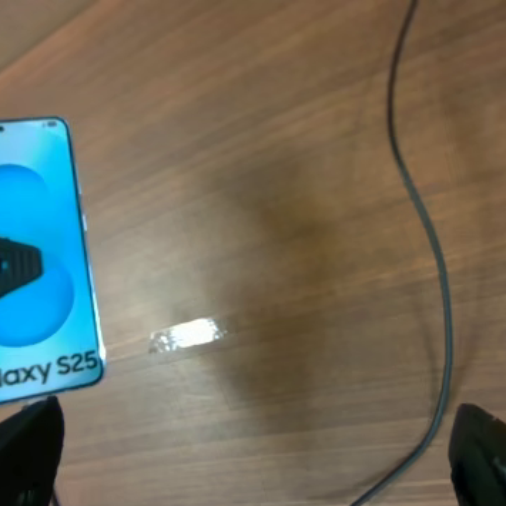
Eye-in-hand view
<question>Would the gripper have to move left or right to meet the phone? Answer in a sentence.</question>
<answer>In this image, the phone sits on the gripper's left.</answer>
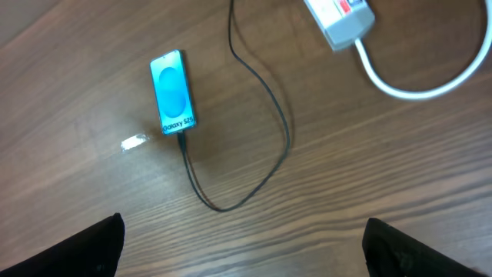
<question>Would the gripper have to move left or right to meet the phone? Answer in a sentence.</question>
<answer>In this image, the phone sits on the gripper's left.</answer>
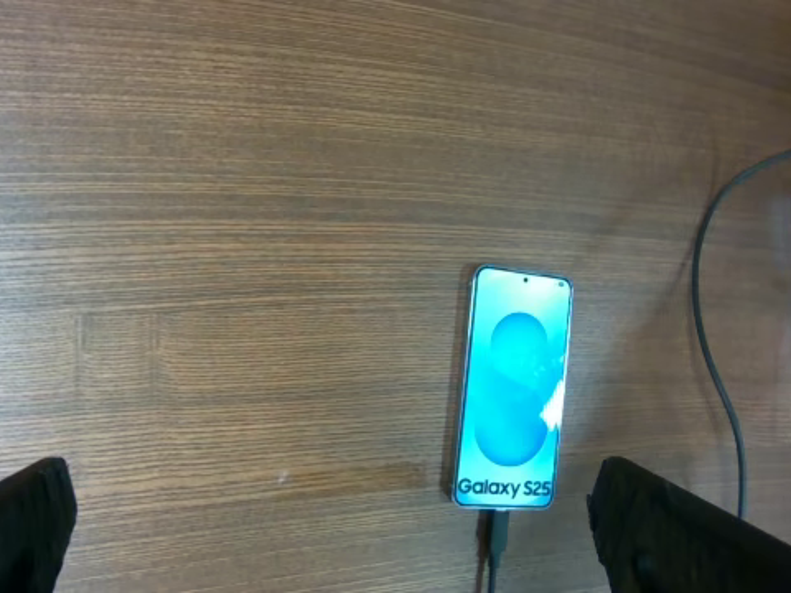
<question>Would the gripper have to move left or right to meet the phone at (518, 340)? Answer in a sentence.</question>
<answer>In this image, the phone sits on the gripper's right.</answer>
